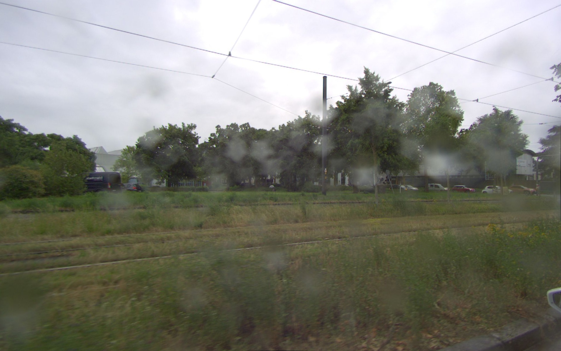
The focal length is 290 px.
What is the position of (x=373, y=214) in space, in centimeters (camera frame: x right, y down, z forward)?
(417, 162, 1324)

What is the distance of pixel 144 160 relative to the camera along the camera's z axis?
3764cm

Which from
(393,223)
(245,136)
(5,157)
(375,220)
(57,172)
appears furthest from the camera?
(245,136)

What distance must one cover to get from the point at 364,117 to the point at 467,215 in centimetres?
735

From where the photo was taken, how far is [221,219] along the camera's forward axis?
419 inches

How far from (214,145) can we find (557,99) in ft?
112

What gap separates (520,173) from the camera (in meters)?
73.8

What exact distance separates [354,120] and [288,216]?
759 centimetres

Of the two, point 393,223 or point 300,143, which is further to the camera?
point 300,143

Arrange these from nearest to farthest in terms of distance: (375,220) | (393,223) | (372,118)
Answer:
(393,223)
(375,220)
(372,118)

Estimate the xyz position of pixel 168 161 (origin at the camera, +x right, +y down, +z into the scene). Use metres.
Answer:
(-16.00, -2.15, 40.21)

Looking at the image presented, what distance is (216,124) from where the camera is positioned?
4046 cm

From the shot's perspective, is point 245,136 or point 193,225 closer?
point 193,225

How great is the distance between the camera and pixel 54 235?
320 inches

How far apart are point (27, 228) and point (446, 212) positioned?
16.4m

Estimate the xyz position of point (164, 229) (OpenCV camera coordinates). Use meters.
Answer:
(-3.72, 1.58, 9.11)

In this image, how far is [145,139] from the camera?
38.7m

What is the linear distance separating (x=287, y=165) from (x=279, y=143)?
3450 millimetres

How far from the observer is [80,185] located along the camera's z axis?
835 inches

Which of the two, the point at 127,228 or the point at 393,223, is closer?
the point at 127,228

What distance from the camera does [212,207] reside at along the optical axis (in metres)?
11.7

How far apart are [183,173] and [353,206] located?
115 feet

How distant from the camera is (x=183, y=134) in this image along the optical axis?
40537 millimetres
